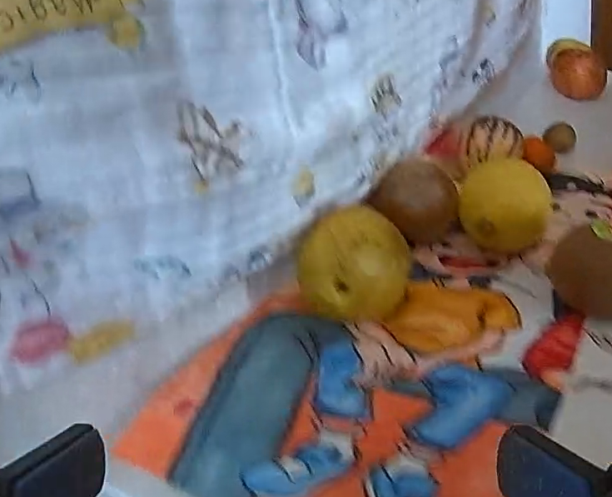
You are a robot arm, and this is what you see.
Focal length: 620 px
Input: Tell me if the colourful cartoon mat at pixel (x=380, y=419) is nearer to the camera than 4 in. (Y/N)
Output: N
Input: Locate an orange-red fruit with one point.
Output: (x=577, y=70)
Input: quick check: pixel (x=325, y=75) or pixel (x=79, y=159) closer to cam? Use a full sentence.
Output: In the comparison between pixel (x=325, y=75) and pixel (x=79, y=159), the closer to the camera is pixel (x=79, y=159).
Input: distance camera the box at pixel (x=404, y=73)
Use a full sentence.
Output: I don't see the box anywhere in the frame.
